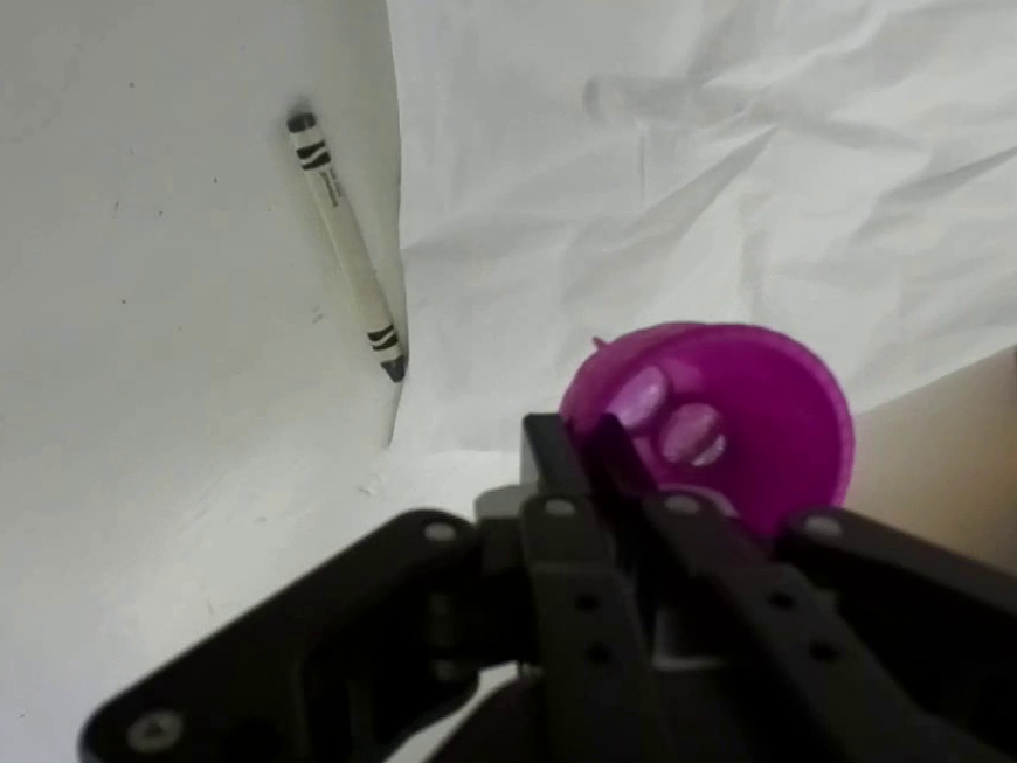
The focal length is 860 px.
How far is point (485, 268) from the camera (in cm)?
26.6
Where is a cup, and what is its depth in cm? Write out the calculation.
Position in the image: (773, 411)
Edge pixels: (582, 365), (851, 472)
Size in pixels = √((851 - 582)² + (472 - 365)²) = 289 px
Actual size ≈ 5.8 cm
Distance = focal length · actual size / size in pixels = 860 · 5.8 / 289 = 17.3 cm
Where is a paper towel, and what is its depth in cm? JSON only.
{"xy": [721, 166], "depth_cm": 25.4}
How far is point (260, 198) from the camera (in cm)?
26.2
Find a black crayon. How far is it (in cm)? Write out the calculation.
Position in the image: (345, 248)
Edge pixels: (296, 104), (397, 382)
Size in pixels = √((397 - 296)² + (382 - 104)²) = 296 px
Actual size ≈ 9.2 cm
Distance = focal length · actual size / size in pixels = 860 · 9.2 / 296 = 26.7 cm
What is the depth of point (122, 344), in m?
0.280
